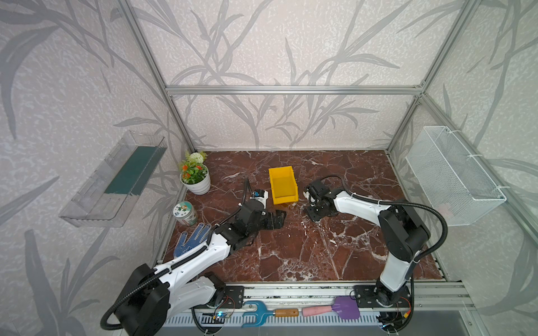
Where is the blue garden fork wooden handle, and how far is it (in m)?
(262, 313), 0.702 m
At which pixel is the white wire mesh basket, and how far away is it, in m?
(468, 197), 0.616 m
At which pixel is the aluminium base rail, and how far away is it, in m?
(265, 301), 0.752 m
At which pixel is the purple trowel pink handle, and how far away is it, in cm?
(346, 307), 72.8 cm
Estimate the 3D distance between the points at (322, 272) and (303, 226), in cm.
19.8
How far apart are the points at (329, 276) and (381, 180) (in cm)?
58.2
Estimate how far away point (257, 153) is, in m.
1.224
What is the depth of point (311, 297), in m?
0.767
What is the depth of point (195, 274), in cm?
49.2
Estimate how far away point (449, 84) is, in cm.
84.5
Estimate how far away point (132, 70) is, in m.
0.782
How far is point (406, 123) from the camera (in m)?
1.094
